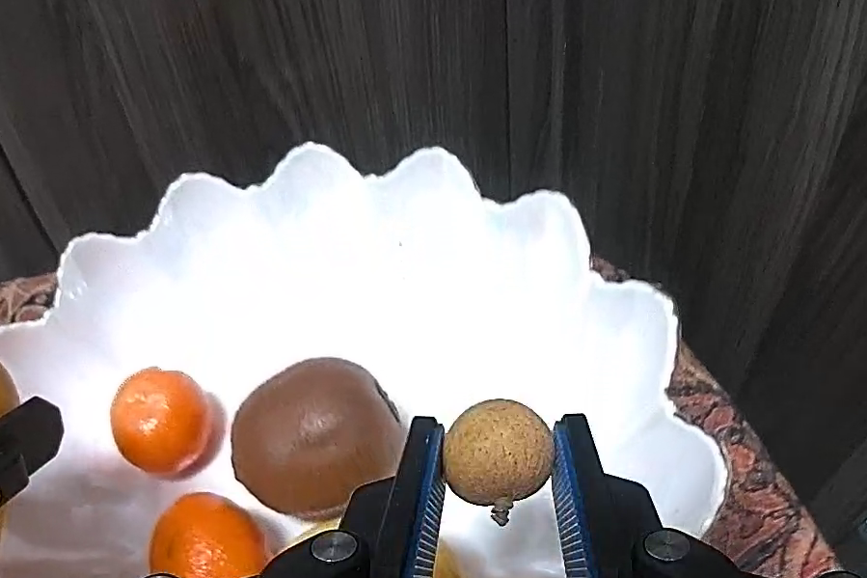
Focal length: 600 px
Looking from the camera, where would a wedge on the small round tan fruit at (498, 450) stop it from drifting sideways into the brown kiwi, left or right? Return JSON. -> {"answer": "left"}
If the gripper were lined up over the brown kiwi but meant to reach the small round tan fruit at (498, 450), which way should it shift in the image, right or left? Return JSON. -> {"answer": "right"}
